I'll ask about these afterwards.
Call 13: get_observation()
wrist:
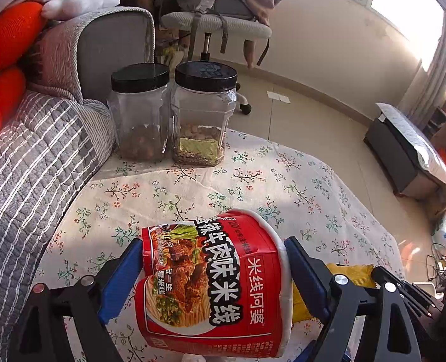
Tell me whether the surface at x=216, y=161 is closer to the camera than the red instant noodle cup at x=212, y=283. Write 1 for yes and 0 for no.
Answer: 0
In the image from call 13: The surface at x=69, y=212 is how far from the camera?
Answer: 22.8 cm
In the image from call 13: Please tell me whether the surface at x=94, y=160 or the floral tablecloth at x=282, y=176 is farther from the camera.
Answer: The floral tablecloth at x=282, y=176
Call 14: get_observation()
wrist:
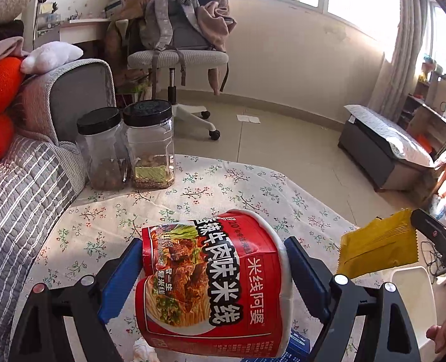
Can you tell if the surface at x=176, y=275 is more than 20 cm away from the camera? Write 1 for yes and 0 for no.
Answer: 0
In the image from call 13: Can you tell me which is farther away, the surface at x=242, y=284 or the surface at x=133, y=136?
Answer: The surface at x=133, y=136
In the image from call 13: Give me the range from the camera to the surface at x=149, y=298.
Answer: 8.4 cm
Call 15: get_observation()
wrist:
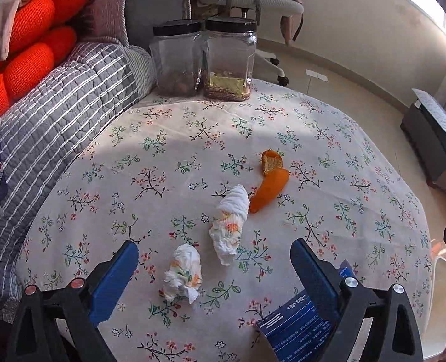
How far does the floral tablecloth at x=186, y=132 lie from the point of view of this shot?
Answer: 29.9 cm
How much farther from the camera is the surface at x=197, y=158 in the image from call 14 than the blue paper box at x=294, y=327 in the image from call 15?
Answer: 35.5 cm
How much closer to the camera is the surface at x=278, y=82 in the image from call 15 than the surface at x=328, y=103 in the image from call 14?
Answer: 55.7 cm
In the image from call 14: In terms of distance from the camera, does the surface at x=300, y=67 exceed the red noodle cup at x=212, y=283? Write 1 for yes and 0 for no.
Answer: 1
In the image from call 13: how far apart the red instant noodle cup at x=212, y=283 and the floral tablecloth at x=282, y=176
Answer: 29.8 cm
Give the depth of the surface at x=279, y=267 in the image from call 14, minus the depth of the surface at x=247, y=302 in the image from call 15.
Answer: -7.5 cm
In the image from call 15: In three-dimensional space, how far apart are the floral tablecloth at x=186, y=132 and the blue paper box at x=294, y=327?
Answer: 29.3 cm
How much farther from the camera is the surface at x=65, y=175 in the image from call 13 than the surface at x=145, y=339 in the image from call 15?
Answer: 8.1 cm
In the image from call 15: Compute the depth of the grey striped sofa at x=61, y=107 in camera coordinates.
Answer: 20.3 cm
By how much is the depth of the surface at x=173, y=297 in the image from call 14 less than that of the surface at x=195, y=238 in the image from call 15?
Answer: 12.0 cm
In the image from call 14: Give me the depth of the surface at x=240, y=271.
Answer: 9.0 cm
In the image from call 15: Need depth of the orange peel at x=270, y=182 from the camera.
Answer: 22.9 cm
